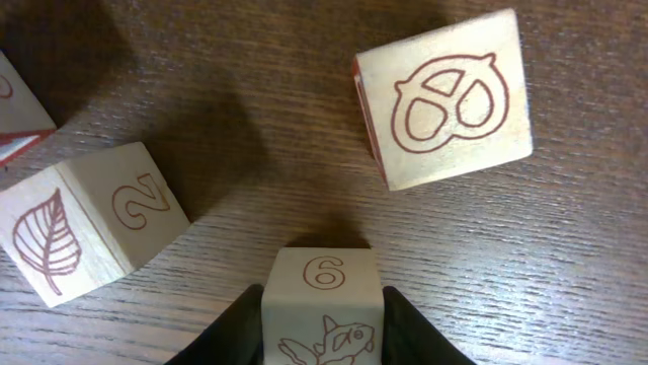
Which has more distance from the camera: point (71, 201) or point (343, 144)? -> Point (343, 144).
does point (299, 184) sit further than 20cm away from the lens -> Nope.
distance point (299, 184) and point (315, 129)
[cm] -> 1.8cm.
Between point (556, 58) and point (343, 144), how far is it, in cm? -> 6.4cm.
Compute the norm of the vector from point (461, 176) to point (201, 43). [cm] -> 8.7cm.
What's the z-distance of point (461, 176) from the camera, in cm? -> 10.1cm.
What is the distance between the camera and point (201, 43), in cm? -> 9.5cm.
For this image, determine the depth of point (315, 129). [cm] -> 9.9cm.
